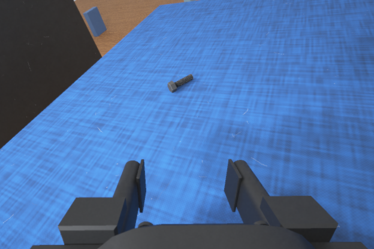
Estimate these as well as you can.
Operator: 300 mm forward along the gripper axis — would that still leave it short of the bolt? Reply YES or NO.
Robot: NO.
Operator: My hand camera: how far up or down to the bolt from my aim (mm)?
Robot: 33 mm up.
